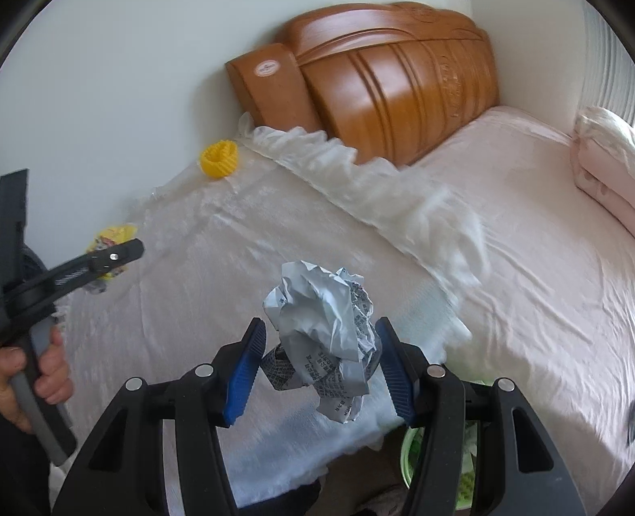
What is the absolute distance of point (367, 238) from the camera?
255 millimetres

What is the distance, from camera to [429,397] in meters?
0.06

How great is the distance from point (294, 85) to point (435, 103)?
53.6 centimetres

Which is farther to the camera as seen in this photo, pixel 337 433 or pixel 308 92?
pixel 308 92

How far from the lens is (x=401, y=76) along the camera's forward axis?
1.873ft

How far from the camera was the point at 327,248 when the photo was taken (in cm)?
26.1

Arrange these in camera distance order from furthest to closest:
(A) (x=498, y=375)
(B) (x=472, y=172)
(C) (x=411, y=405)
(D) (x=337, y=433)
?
(B) (x=472, y=172), (A) (x=498, y=375), (D) (x=337, y=433), (C) (x=411, y=405)

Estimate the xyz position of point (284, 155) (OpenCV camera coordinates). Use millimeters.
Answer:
(-55, -171, 391)

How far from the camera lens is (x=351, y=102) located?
533 millimetres

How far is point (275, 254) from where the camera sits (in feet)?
0.90

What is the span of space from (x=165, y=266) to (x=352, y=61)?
2.086 ft

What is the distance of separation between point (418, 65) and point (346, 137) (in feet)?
1.38

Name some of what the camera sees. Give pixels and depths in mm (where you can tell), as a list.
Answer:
- carved wooden headboard (400, 88): 586 mm
- yellow ribbed ring (220, 158)
- lace-covered bed (223, 253)

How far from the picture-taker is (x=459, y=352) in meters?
0.45

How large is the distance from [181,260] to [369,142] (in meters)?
0.55

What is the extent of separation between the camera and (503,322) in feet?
1.39

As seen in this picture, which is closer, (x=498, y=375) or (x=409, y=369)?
(x=409, y=369)

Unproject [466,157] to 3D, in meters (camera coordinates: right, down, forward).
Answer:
(0.551, -0.377, 0.753)
